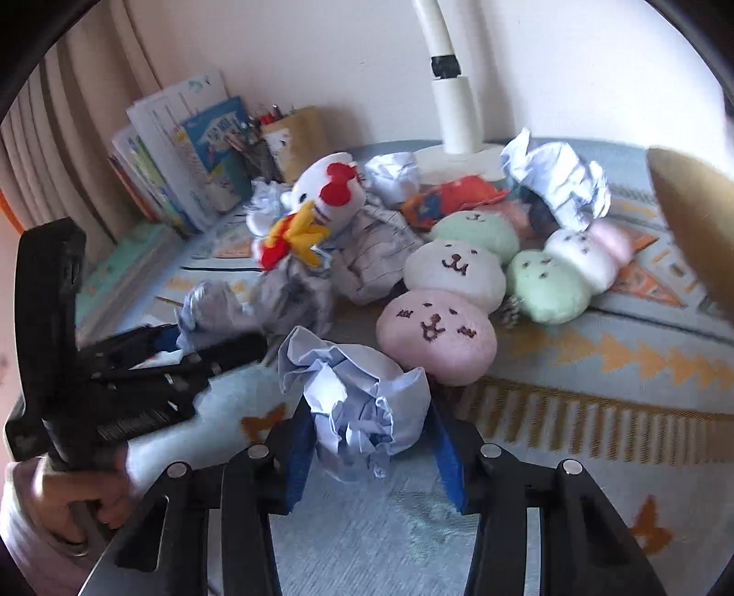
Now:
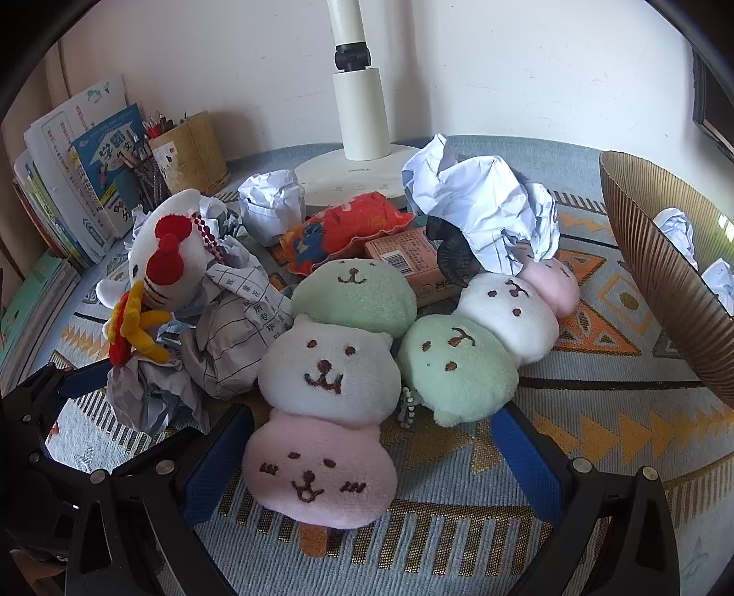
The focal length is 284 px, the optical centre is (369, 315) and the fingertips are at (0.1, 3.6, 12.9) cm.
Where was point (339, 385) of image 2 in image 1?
[465, 270]
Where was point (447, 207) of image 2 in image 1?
[533, 179]
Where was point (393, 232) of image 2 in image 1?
[494, 201]
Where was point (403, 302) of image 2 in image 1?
[507, 237]
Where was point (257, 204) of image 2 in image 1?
[383, 177]
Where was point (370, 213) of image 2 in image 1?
[476, 188]
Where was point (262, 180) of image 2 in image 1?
[388, 158]
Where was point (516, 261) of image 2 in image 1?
[583, 221]
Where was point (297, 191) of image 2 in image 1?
[415, 170]
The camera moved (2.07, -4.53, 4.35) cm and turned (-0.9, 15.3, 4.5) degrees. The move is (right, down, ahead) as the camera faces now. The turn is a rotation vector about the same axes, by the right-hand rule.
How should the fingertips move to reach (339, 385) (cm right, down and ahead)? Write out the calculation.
In image 1: (465, 270)
Lens distortion: small
Without the rotation = (465, 270) rotated by (0.9, -15.3, -4.5) degrees = (382, 264)
Disparity in y = 264 - 385 = -121 px
Pixels from centre = 264 - 315 = -51 px
Depth = (focal length × move down - pixels from centre × move ahead) / disparity = (284 × (-4.53) - (-51) × 4.35) / (-121) = (-1286.52 - (-221.85)) / (-121) = -1064.67 / (-121) = 8.8 cm
Right of the camera = (x - centre x) × depth / focal length = (339 - 369) × 8.8 / 284 = -0.9 cm
Down from the camera = (y - centre y) × depth / focal length = (385 - 315) × 8.8 / 284 = 2.2 cm
From the fingertips = (right, down, depth) - fingertips = (-0.9, 2.2, 8.8) - (0.1, 3.6, 12.9) = (-1.0, -1.4, -4.1) cm
Would closing now pinch that exact spot? no
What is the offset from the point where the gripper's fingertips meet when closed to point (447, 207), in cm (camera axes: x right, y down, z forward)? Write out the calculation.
In image 1: (533, 179)
Lens distortion: too large to triangulate
Depth ≈ 11.0 cm
Right of the camera ≈ 3.3 cm
Down from the camera ≈ -4.6 cm
From the fingertips = (right, down, depth) - fingertips = (3.3, -4.6, 11.0) - (0.1, 3.6, 12.9) = (3.2, -8.2, -1.9) cm
Would closing now pinch that exact spot? no
